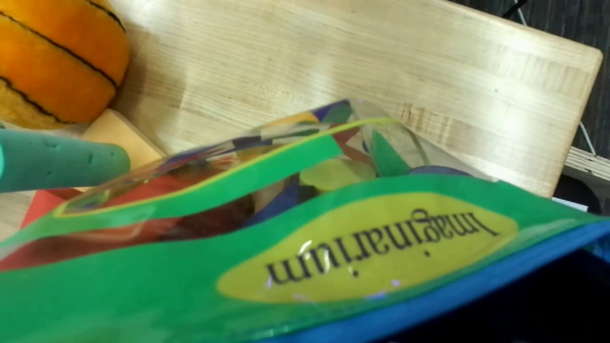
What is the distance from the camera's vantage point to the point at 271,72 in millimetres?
333

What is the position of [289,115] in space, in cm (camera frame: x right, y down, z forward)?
(-1.5, -5.3, 33.1)

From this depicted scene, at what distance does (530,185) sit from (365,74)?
0.588 feet

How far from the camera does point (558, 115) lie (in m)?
0.315

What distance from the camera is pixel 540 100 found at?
0.317m

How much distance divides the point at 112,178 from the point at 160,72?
0.374ft

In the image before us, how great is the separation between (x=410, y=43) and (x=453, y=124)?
0.085 metres

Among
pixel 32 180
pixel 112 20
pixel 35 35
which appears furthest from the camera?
pixel 112 20

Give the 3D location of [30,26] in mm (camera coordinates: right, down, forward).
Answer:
(-194, -102, 246)

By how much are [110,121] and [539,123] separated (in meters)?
0.389

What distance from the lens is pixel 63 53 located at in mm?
259

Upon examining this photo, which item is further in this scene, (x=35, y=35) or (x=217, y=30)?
(x=217, y=30)

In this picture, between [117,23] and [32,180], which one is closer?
[32,180]

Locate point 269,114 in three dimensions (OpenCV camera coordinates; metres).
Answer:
(-0.034, -0.054, 0.333)

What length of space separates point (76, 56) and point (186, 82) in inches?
3.67

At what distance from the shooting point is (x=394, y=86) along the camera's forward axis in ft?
1.068

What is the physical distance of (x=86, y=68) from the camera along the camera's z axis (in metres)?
0.275

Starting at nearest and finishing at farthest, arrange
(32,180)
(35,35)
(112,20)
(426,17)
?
(32,180) → (35,35) → (112,20) → (426,17)

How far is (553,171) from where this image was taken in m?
0.315

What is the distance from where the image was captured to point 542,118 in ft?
1.038

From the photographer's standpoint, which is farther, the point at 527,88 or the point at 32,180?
the point at 527,88

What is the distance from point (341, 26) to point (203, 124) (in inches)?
6.34

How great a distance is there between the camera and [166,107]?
340 millimetres
